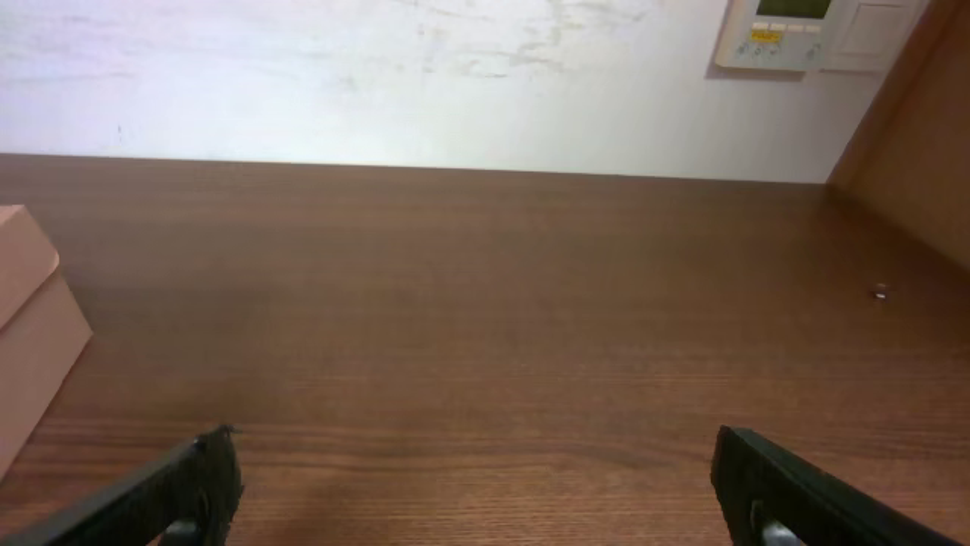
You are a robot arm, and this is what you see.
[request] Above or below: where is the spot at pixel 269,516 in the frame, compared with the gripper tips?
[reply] The spot at pixel 269,516 appears below the gripper tips in the frame.
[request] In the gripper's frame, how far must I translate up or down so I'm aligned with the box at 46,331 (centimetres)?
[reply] It's 8.1 centimetres down in the gripper's frame.
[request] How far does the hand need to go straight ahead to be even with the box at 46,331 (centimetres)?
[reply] 17.4 centimetres in the pointing direction.
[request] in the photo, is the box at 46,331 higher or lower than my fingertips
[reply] In the photo, the box at 46,331 appears higher than the fingertips.
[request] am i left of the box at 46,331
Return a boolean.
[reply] False
